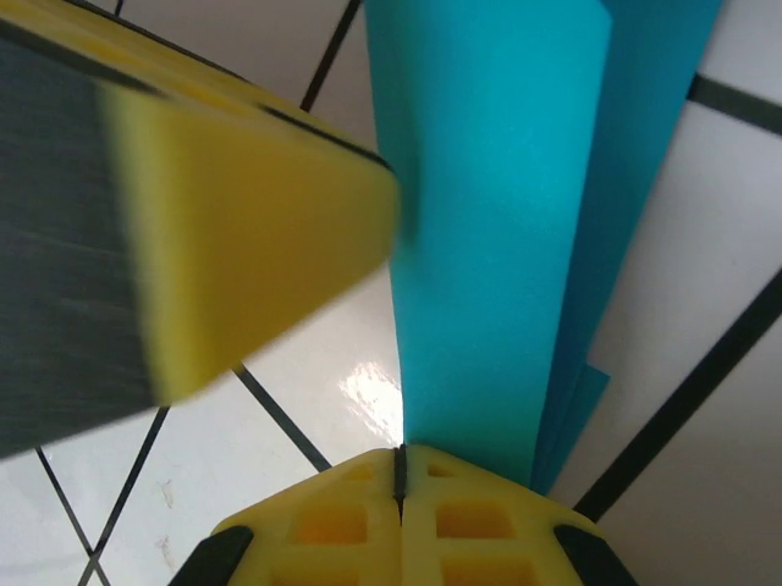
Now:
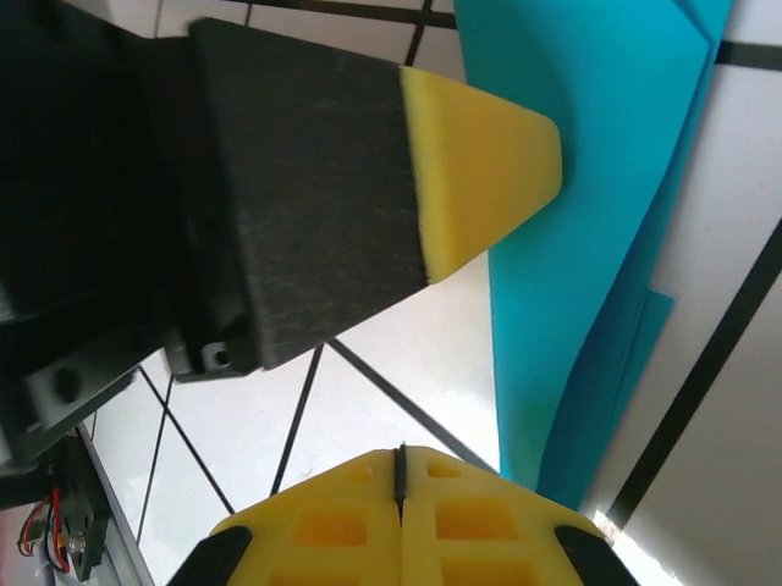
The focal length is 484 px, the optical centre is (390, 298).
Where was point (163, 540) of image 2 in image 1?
out of view
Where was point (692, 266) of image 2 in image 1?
[638, 343]
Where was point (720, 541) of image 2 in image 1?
out of view
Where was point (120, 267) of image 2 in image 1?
out of view
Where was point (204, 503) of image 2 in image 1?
[37, 495]
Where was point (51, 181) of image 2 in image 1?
out of view
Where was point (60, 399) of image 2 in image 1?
out of view
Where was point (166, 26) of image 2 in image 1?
out of view
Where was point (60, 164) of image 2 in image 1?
out of view
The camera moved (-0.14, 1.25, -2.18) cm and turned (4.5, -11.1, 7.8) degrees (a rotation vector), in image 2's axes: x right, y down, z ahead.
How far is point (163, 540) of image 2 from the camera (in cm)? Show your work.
Match in image 1: out of view, so can't triangulate
Depth ≈ 26.0 cm
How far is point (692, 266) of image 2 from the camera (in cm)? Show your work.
Match in image 1: (638, 343)
Lens distortion: small
Corrected for the turn = (638, 343) rotated by (-4.5, 11.1, -7.8) degrees = (781, 344)
Shift in x = 781 - 692 = 89 px
Pixels from centre = 781 - 390 = 391 px
Depth = (focal length · move right - pixels from centre · move ahead) / shift = (484 · (-0.14) - 391 · (-2.18)) / 89 = (-67.76 - (-852.38)) / 89 = 784.62 / 89 = 8.8 cm
